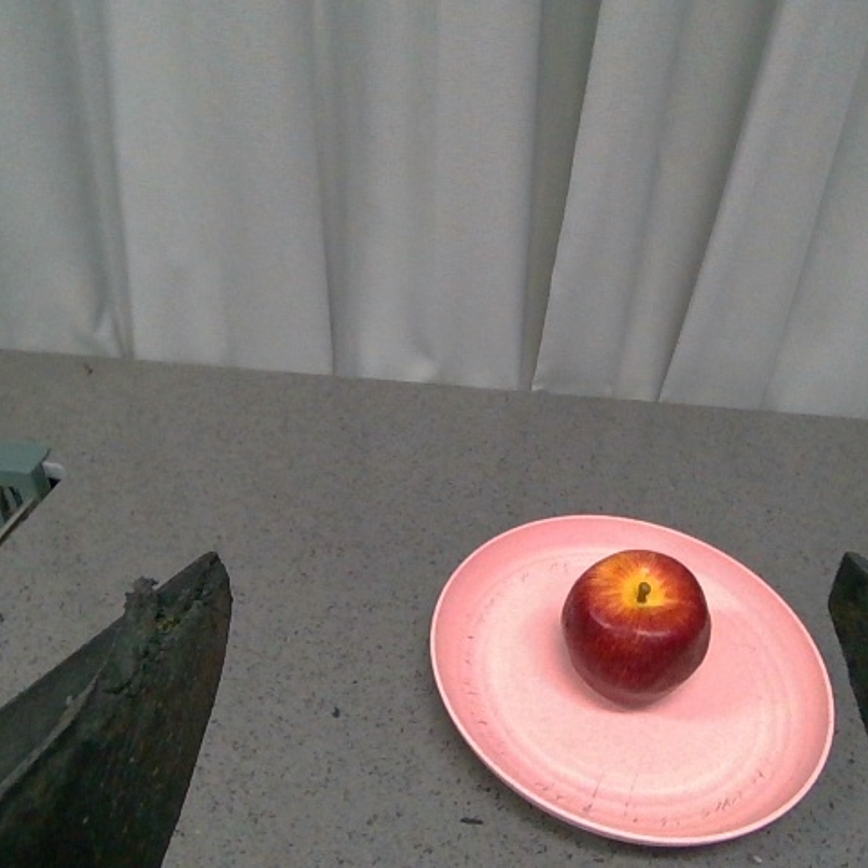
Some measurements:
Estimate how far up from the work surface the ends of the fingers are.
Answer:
28.1 centimetres.
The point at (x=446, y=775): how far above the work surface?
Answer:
0.0 centimetres.
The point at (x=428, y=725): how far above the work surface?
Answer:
0.0 centimetres.
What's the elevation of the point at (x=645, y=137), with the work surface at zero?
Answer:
24.7 centimetres.
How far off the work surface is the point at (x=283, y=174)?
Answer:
19.7 centimetres.
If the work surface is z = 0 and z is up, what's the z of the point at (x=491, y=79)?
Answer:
28.2 centimetres.
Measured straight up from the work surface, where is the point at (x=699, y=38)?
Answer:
32.0 centimetres.
